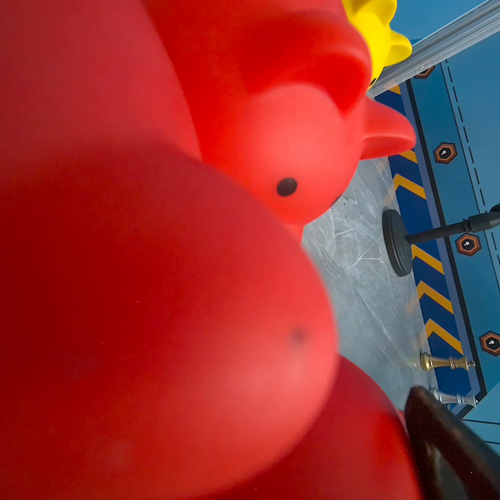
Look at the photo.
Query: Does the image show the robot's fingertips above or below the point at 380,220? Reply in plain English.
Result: In the image, the robot's fingertips are below the point at 380,220.
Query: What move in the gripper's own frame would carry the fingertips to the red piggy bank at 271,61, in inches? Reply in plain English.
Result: Relative to the jaws and in their own frame, the red piggy bank at 271,61 is 0 inches left, 4 inches up and 1 inch forward.
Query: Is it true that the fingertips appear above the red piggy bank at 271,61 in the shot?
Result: No.
